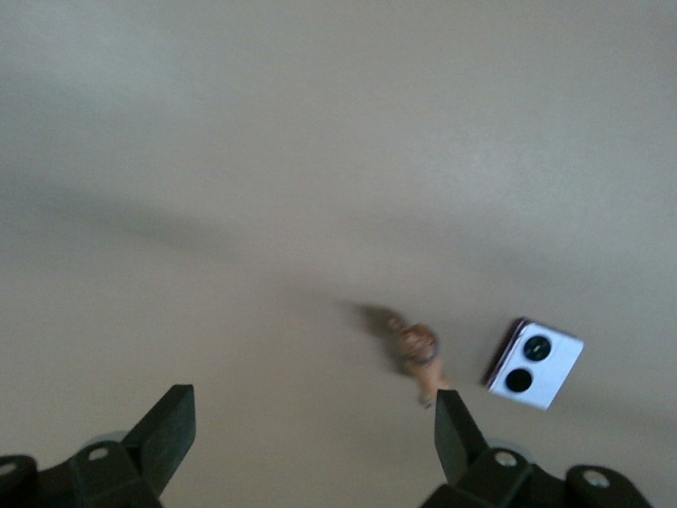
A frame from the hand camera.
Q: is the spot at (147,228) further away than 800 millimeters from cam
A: no
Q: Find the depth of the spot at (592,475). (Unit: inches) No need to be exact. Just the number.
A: 4
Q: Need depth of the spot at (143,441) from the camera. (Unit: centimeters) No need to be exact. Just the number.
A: 11
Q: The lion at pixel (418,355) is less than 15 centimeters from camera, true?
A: no
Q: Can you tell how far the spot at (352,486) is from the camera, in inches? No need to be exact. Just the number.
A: 18
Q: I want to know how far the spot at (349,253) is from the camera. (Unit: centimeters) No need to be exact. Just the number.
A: 38
